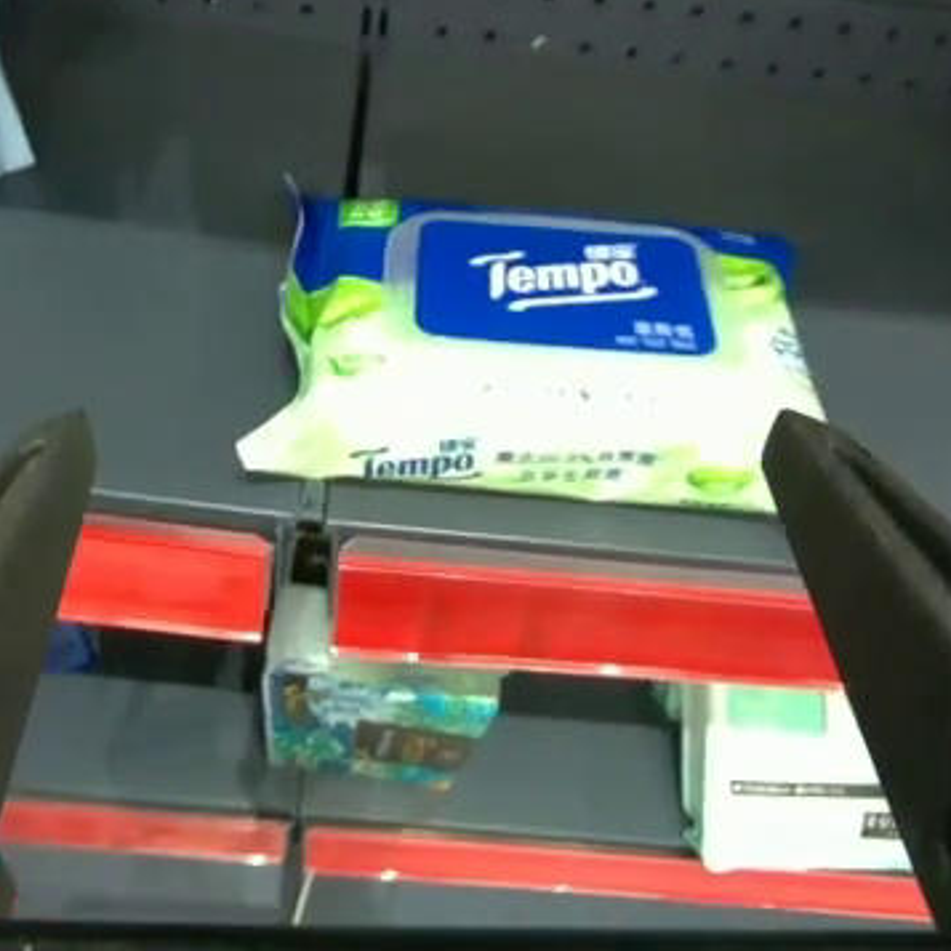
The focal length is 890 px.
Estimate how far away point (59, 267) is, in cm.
35.2
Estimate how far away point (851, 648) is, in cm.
10.1
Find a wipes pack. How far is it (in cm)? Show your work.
Location: (547, 352)
Edges: (289, 334), (807, 374)
Apparent size = sqrt((807 - 289)^2 + (374 - 334)^2) = 520 px
Real size ≈ 17.2 cm
Distance = focal length * real size / apparent size = 890 * 17.2 / 520 = 29.4 cm
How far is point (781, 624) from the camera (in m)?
0.311
